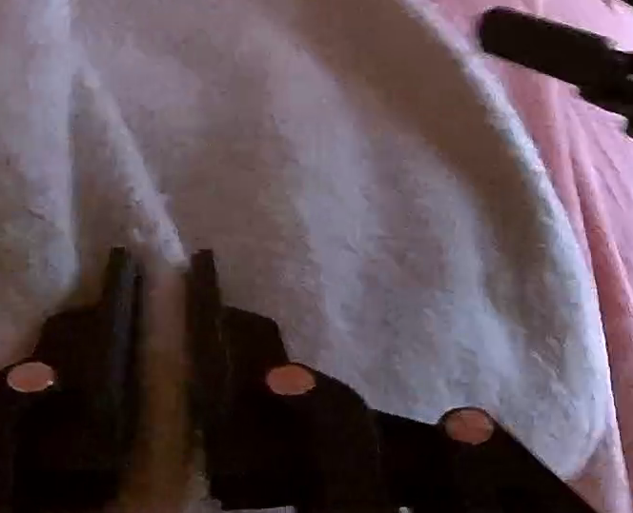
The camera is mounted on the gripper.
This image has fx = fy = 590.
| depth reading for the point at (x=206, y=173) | 148 mm |
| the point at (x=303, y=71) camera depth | 183 mm |
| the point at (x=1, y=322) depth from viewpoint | 103 mm |
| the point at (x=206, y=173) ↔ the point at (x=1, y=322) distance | 66 mm |
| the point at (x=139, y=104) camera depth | 152 mm |
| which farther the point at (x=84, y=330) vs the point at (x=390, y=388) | the point at (x=390, y=388) |
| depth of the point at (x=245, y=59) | 175 mm |
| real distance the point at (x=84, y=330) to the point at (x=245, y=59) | 112 mm |
